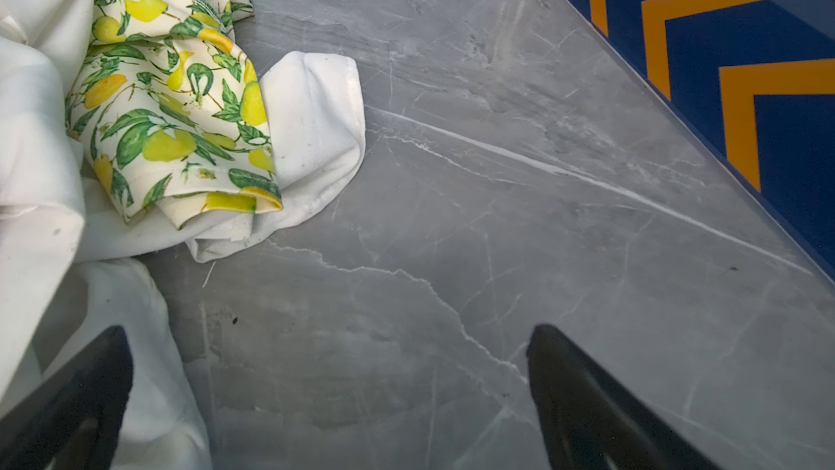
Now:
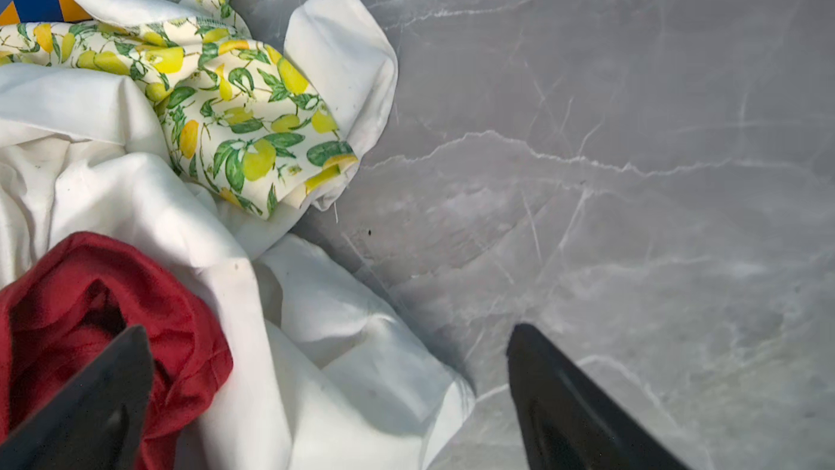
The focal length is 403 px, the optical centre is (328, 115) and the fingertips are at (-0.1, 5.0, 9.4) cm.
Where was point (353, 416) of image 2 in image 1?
out of view
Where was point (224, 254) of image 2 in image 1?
[58, 198]
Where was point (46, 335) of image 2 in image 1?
out of view
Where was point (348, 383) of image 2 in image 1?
out of view
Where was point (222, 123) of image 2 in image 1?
[153, 96]
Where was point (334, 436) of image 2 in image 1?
out of view
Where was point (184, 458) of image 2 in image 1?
out of view
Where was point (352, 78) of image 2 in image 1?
[316, 137]
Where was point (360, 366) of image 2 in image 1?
out of view
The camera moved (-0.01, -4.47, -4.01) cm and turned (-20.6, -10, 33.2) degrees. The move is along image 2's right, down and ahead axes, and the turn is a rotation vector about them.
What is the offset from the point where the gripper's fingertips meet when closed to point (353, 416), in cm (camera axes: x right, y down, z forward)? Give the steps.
Same point in image 1: out of view, so can't triangulate
Estimated depth ~ 17.5 cm
Right of the camera ~ 1.1 cm
Down from the camera ~ 12.3 cm
From the fingertips = (right, down, depth) - fingertips = (1.1, 12.3, 17.5) - (-0.1, 5.0, 9.4) = (1.2, 7.3, 8.1) cm
Would closing now pinch that exact spot? no
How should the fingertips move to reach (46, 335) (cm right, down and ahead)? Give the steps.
Same point in image 1: out of view, so can't triangulate
Estimated depth ~ 19.8 cm
Right of the camera ~ -13.9 cm
Down from the camera ~ 10.2 cm
From the fingertips = (right, down, depth) - fingertips = (-13.9, 10.2, 19.8) - (-0.1, 5.0, 9.4) = (-13.8, 5.2, 10.4) cm
Would closing now pinch that exact spot? no
